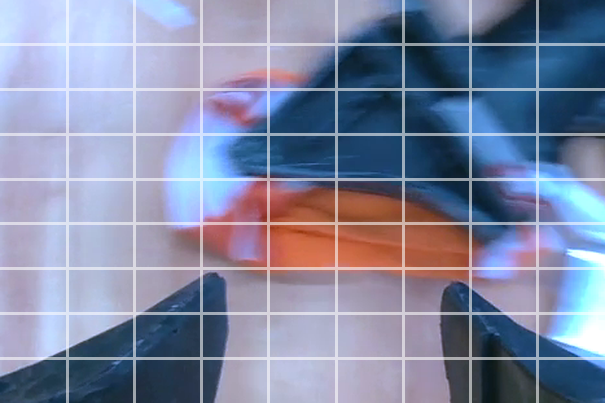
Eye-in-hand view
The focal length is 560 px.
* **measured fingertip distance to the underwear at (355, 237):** 4.9 inches
